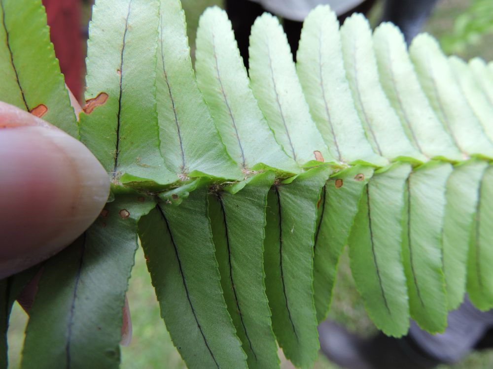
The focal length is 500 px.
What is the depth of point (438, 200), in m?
0.08
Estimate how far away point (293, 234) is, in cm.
7.2
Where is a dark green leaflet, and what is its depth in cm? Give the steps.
Location: (382, 251)
Edge pixels: (380, 172), (386, 333)
Size in pixels = sqrt((386 - 380)^2 + (333 - 172)^2) = 161 px
True size ≈ 2.5 cm
Distance from the camera = focal length * true size / size in pixels = 500 * 2.5 / 161 = 7.8 cm
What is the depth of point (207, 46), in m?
0.07
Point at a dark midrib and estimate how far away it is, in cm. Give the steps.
Location: (230, 273)
Edge pixels: (219, 193), (256, 359)
Size in pixels = sqrt((256 - 219)^2 + (359 - 193)^2) = 170 px
True size ≈ 2.3 cm
Distance from the camera = focal length * true size / size in pixels = 500 * 2.3 / 170 = 6.8 cm
